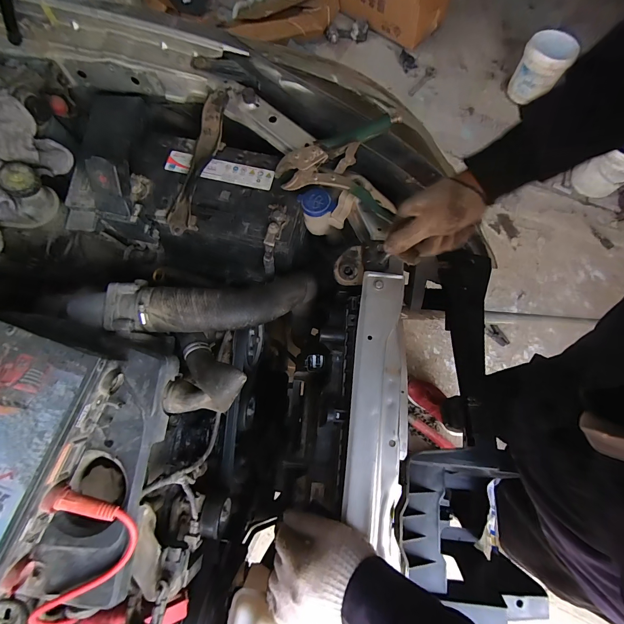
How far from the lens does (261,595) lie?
0.442 m

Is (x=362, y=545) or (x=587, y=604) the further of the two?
(x=587, y=604)

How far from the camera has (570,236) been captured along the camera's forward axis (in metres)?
1.539

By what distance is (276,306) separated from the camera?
547 mm

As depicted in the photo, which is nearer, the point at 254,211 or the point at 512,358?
the point at 254,211

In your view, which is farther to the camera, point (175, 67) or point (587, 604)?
point (175, 67)

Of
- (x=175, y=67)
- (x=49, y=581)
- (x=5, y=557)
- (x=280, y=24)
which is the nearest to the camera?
(x=5, y=557)

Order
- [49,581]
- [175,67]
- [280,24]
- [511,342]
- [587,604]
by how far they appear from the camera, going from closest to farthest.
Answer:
[49,581] → [587,604] → [175,67] → [511,342] → [280,24]

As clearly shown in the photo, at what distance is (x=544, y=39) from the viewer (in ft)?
5.506

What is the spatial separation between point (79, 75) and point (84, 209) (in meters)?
0.253

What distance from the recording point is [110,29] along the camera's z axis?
21.87 inches

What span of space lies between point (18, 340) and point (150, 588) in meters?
0.358

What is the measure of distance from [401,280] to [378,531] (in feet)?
1.117

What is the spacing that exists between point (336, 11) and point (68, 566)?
113.84 inches

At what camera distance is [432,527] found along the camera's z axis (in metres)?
0.458

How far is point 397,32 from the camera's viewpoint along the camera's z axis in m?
1.868

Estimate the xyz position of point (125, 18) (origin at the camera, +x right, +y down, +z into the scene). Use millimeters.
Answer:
(-322, -508, 550)

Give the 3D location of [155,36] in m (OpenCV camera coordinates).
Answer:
(-0.274, -0.483, 0.556)

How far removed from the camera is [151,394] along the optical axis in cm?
44.6

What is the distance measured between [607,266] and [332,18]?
2.193 m

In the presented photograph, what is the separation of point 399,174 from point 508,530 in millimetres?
658

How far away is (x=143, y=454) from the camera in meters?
0.435

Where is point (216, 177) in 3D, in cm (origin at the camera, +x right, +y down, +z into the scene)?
(-16.6, -23.5, 55.3)
